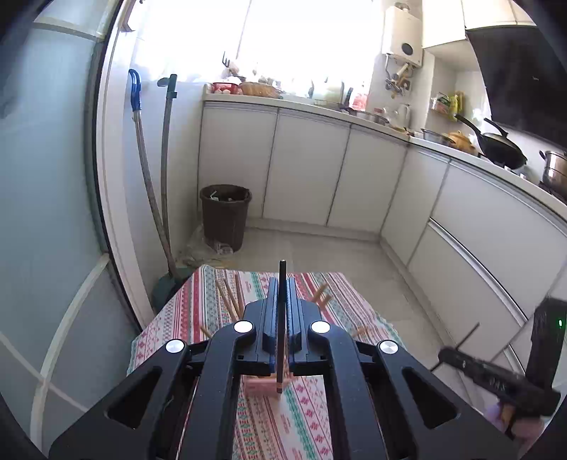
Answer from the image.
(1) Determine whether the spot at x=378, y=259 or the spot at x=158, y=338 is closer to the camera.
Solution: spot at x=158, y=338
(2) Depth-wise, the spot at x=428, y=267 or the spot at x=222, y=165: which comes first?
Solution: spot at x=428, y=267
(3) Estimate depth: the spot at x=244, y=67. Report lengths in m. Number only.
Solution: 1.322
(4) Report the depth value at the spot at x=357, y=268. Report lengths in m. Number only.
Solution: 1.184
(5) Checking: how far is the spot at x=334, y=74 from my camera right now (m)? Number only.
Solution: 1.197
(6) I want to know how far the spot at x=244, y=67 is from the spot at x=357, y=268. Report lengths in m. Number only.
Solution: 1.659
